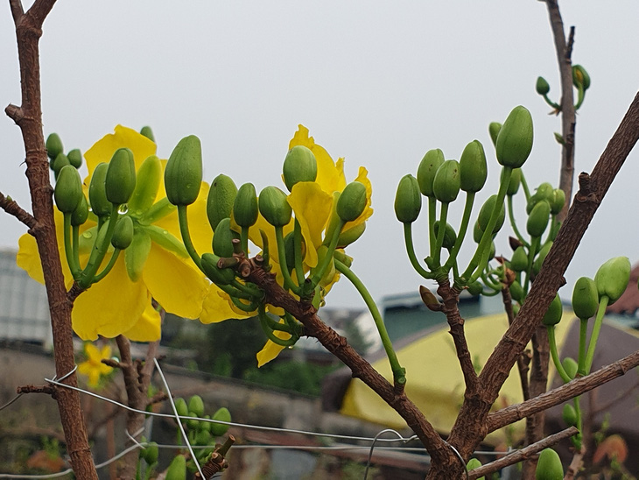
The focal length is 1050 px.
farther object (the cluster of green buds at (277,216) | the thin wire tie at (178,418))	The thin wire tie.
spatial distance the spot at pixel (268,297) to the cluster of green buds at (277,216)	1.6 centimetres.
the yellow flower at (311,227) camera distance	20.5 centimetres.
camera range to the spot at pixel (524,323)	21.6 centimetres.
